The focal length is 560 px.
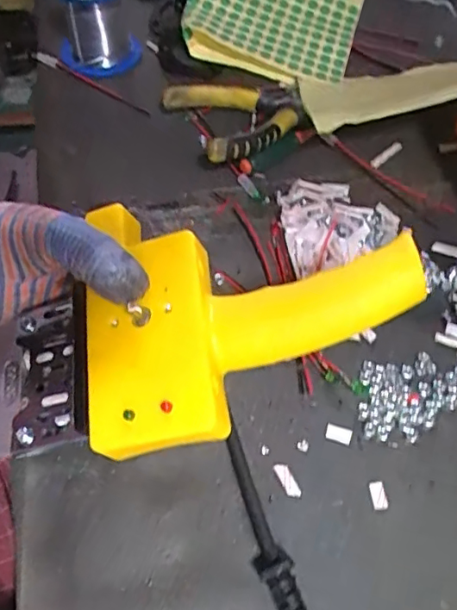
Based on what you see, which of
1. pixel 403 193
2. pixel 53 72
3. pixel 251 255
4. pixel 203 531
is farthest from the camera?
pixel 53 72

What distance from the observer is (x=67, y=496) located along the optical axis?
287 millimetres

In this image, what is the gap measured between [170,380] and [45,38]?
391mm

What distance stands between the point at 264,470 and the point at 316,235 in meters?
0.16

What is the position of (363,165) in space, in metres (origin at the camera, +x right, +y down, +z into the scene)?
(0.101, -0.104, 0.424)

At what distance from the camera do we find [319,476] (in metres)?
0.30

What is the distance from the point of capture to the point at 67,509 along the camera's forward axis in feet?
0.93

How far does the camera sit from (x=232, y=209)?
389mm

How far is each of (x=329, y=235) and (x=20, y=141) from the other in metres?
1.30

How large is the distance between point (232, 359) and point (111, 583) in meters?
0.12

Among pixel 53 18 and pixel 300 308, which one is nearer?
pixel 300 308

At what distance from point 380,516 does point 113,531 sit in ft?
0.45

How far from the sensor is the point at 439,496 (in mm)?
300

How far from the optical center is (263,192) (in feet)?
1.35

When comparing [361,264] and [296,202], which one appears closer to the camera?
[361,264]

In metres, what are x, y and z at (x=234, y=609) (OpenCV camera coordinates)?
(0.003, 0.145, 0.263)

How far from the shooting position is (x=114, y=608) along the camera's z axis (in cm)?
26.1

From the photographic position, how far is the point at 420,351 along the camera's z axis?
340mm

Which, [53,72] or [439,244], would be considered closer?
[439,244]

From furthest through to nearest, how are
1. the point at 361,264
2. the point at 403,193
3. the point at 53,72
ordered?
the point at 53,72 > the point at 403,193 > the point at 361,264

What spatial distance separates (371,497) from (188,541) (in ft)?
0.32

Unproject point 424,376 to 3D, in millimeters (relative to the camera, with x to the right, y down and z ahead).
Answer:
(116, 42, 333)

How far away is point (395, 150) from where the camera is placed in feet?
1.47
